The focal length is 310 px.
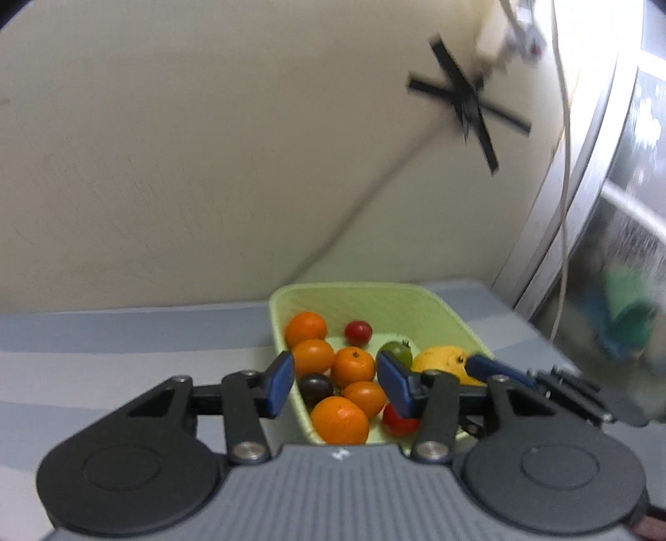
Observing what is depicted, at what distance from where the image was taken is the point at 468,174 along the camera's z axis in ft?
1.13

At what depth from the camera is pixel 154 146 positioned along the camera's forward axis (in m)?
0.19

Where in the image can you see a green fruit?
(396,352)

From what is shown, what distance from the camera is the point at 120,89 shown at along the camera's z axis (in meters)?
0.15

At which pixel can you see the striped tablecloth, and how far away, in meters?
(124,345), 0.219 meters

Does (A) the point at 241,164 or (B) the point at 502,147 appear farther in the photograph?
(B) the point at 502,147

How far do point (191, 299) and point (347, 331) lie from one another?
16.0 centimetres

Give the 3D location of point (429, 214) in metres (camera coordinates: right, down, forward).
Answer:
(0.108, -0.087, 0.358)

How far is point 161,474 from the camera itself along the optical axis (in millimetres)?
45

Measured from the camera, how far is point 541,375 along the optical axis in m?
0.16

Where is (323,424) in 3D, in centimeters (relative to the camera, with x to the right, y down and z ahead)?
(-1.0, 8.1, 17.0)

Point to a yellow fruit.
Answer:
(443, 362)

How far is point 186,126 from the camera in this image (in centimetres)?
19.5

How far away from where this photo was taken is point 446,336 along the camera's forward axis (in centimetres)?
27.9

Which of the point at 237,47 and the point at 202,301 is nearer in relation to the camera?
the point at 237,47

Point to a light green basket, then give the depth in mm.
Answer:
[366,298], 294 mm

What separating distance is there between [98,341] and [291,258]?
211mm

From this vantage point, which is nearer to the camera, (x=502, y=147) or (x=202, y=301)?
(x=202, y=301)

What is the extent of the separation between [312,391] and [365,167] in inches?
8.22

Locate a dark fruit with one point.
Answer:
(316, 385)

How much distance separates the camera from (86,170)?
0.564 ft

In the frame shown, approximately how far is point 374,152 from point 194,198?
0.17 m
